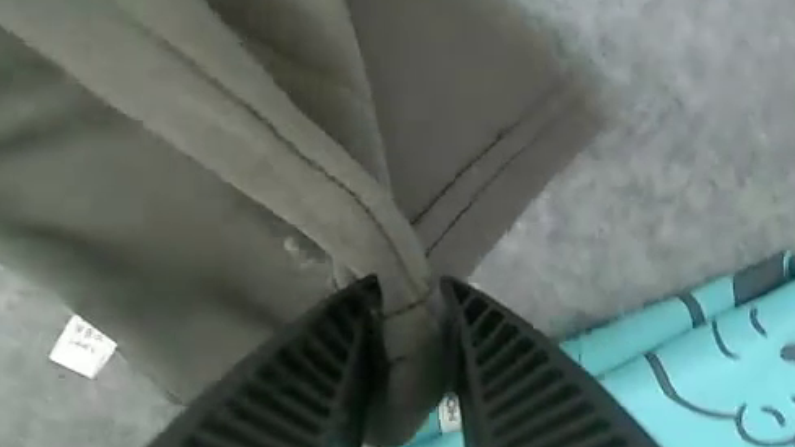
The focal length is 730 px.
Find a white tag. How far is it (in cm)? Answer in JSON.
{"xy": [85, 350], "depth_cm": 23.7}
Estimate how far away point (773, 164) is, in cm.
25.9
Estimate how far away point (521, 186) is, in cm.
23.4
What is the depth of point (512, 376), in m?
0.10
